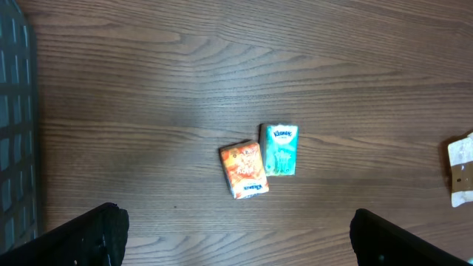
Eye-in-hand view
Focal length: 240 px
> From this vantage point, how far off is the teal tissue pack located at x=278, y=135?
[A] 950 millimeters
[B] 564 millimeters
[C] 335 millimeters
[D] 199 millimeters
C
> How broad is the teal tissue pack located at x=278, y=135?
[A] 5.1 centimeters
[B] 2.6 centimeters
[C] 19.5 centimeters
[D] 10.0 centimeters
A
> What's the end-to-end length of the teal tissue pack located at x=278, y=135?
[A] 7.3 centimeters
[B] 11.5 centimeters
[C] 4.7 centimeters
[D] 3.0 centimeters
A
